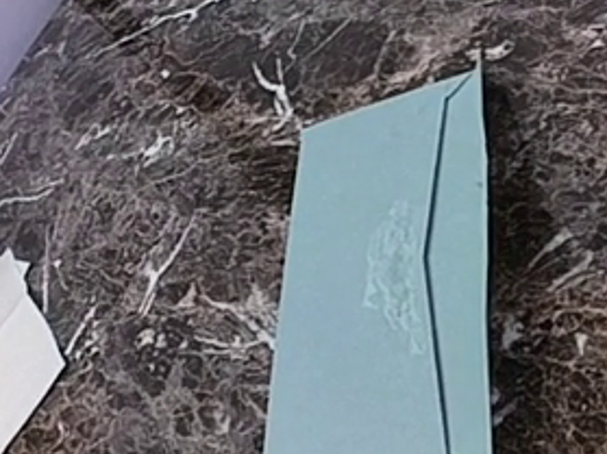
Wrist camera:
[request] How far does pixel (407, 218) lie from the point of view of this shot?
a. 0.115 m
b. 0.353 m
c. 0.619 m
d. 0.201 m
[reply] b. 0.353 m
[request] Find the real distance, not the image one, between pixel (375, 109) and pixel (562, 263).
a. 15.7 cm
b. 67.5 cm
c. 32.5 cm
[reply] a. 15.7 cm
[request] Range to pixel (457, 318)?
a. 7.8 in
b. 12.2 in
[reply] b. 12.2 in
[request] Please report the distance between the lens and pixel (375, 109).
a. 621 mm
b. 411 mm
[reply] b. 411 mm
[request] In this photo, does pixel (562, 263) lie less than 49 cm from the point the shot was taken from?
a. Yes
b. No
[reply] a. Yes
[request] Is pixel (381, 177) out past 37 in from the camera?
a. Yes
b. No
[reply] b. No
